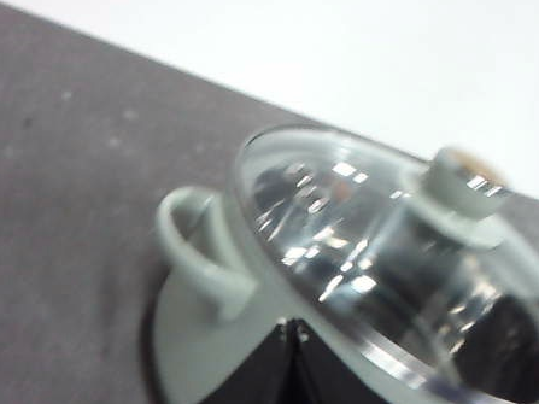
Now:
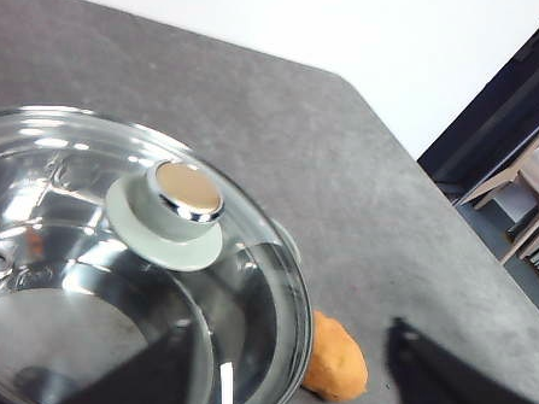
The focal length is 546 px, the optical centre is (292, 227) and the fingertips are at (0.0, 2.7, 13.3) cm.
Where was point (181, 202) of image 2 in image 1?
[474, 175]
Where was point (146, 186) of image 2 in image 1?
[439, 162]
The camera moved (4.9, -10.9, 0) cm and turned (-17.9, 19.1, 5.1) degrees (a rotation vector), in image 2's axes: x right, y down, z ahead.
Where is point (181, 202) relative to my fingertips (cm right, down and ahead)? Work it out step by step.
Match in image 1: (474, 175)
Lens distortion: small
Without the rotation = (474, 175) rotated by (17.9, -19.1, -5.1) degrees = (278, -11)
Parallax in y = -11 − 202 = -213 px
Pixels from centre = -11 − 227 = -238 px
Depth = (focal length × move down − pixels from centre × move ahead) / parallax = (546 × (-10.9) − (-238) × 0) / (-213) = (-5951.4 − 0) / (-213) = -5951.4 / (-213) = 27.9 cm
Right of the camera = (x − centre x) × depth / focal length = (181 − 292) × 27.9 / 546 = -5.7 cm
Down from the camera = (y − centre y) × depth / focal length = (202 − 227) × 27.9 / 546 = -1.3 cm
Offset = (right, down, depth) − fingertips = (-5.7, -1.3, 27.9) − (0.0, 2.7, 13.3) = (-5.7, -4.0, 14.6) cm
Between the fingers? no
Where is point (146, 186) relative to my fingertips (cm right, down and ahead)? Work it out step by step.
Match in image 1: (439, 162)
Lens distortion: small
Without the rotation = (439, 162) rotated by (17.9, -19.1, -5.1) degrees = (242, -26)
Parallax in y = -26 − 186 = -212 px
Pixels from centre = -26 − 227 = -253 px
Depth = (focal length × move down − pixels from centre × move ahead) / parallax = (546 × (-10.9) − (-253) × 0) / (-212) = (-5951.4 − 0) / (-212) = -5951.4 / (-212) = 28.1 cm
Right of the camera = (x − centre x) × depth / focal length = (146 − 292) × 28.1 / 546 = -7.5 cm
Down from the camera = (y − centre y) × depth / focal length = (186 − 227) × 28.1 / 546 = -2.1 cm
Offset = (right, down, depth) − fingertips = (-7.5, -2.1, 28.1) − (0.0, 2.7, 13.3) = (-7.5, -4.8, 14.8) cm
Between the fingers? no
